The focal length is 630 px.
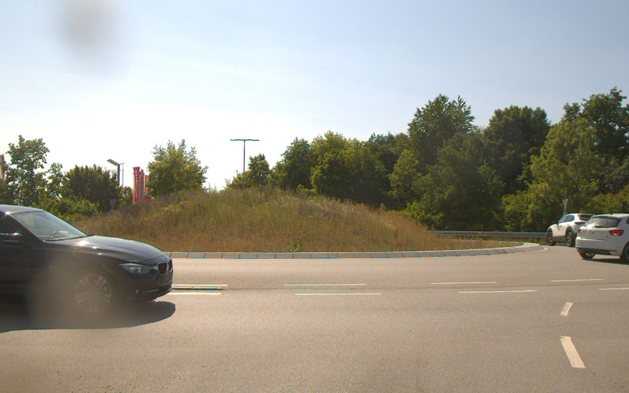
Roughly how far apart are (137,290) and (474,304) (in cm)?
506

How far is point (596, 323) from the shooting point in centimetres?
813

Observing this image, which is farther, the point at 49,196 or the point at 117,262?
the point at 49,196

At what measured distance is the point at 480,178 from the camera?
5580cm

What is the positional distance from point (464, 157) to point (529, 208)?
9.48 meters

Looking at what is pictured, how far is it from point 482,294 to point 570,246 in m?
9.91

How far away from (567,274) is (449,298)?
5.60m

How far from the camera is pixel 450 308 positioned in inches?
366

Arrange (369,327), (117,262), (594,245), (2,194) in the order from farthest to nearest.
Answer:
(2,194)
(594,245)
(117,262)
(369,327)

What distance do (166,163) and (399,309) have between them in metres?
70.2

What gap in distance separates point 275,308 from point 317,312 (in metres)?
0.64

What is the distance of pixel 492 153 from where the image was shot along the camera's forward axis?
69.3m

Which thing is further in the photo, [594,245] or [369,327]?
[594,245]

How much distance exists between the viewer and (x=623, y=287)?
12.2 meters

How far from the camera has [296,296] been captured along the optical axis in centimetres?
1023

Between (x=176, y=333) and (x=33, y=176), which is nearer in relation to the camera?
(x=176, y=333)

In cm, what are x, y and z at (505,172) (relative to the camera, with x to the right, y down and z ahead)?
(2010, -238, 6595)

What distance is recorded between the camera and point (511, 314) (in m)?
8.78

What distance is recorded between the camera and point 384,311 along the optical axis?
346 inches

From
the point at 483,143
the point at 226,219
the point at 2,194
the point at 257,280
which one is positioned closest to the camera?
the point at 257,280

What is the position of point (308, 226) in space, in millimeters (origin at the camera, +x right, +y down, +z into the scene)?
(-224, 1152, 24884)

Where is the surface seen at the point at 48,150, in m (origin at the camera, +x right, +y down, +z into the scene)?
(-25.87, -4.25, 61.00)

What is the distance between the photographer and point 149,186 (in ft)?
250
